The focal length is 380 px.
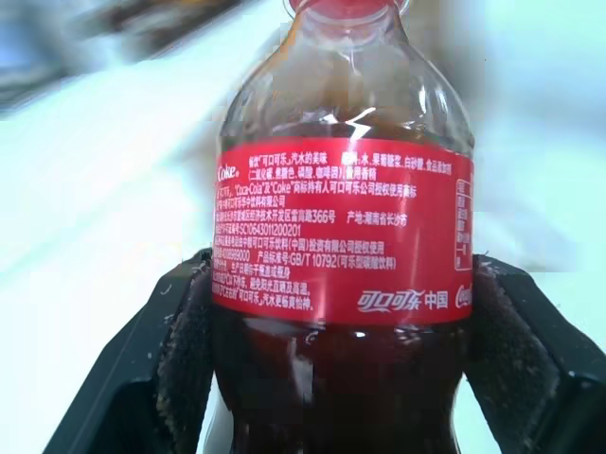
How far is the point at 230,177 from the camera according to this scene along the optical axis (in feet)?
0.25

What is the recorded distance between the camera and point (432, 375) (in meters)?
0.07

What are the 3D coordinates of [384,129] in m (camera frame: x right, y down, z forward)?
(0.015, -0.018, 0.068)

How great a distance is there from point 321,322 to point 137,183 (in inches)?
12.53

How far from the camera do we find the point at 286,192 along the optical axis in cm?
6.7

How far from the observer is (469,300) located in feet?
0.25

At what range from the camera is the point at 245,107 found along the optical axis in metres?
0.08

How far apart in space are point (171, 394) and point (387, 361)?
3.7 cm

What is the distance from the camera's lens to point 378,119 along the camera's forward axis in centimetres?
6.9

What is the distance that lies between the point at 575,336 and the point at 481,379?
24 mm

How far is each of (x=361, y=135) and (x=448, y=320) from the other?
1.50 inches

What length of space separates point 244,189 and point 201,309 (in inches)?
1.06

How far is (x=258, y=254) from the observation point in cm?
6.9

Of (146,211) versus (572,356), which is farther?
(146,211)

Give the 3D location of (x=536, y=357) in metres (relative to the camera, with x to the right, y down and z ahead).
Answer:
(0.039, 0.021, 0.062)

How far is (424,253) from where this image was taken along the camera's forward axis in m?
0.07

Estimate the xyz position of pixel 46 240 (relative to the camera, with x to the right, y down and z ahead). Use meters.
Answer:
(-0.212, 0.010, 0.306)

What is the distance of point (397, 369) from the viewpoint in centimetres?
6.5

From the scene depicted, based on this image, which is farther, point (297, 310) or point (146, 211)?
point (146, 211)
